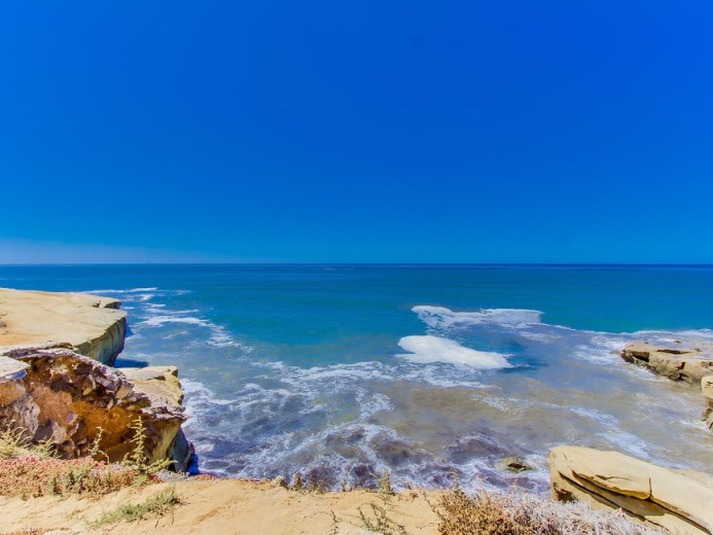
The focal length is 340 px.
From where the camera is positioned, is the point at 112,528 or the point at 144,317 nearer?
the point at 112,528

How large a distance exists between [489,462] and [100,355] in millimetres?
16665

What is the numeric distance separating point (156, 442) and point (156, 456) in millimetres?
300

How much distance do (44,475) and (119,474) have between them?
38.9 inches

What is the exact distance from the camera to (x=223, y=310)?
40946 millimetres

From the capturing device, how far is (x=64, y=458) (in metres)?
6.77

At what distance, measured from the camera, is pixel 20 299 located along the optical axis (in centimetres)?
2189

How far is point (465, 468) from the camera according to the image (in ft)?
35.0

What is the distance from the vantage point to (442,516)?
480 cm

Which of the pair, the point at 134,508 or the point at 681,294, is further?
the point at 681,294

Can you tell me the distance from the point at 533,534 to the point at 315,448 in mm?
8872

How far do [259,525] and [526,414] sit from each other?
43.3 feet

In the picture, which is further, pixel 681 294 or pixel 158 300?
pixel 681 294

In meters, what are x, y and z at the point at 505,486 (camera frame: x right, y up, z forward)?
(4.33, -6.40, 9.92)

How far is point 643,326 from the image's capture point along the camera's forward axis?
107ft

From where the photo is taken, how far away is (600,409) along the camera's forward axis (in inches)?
592

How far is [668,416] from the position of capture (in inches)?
573

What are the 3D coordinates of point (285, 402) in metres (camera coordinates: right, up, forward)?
(-3.21, -6.17, 15.28)

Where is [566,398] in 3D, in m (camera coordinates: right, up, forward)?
(9.87, -6.24, 16.11)

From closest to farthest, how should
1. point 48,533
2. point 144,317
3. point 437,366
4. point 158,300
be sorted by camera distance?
1. point 48,533
2. point 437,366
3. point 144,317
4. point 158,300

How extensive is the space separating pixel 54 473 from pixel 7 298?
24622mm

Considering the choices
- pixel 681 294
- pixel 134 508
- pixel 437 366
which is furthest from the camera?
pixel 681 294

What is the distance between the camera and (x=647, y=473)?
20.5 feet
